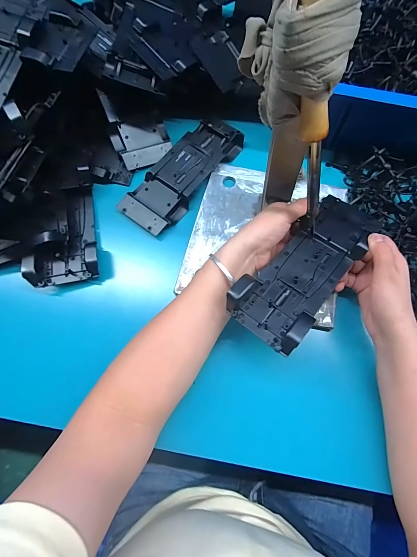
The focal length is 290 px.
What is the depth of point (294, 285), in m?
0.283
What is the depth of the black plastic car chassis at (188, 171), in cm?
40.7
